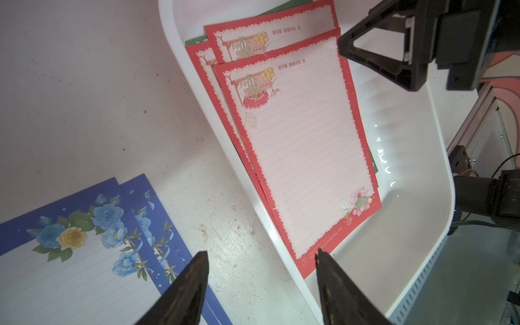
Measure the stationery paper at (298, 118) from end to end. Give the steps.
Actual span ≈ 25.1 cm
Opposite edges: (277, 50), (337, 245)
Apparent span = √((337 - 277)² + (245 - 50)²) = 204 px
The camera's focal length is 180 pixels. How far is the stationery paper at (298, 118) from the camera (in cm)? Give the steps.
Distance = focal length · actual span / apparent span = 180 · 25.1 / 204 = 22.1 cm
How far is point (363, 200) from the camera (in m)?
0.272
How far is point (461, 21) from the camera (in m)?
0.116
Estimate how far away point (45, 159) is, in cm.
14.3
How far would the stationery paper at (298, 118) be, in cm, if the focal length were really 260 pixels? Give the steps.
Distance = focal length · actual span / apparent span = 260 · 25.1 / 204 = 32.0 cm
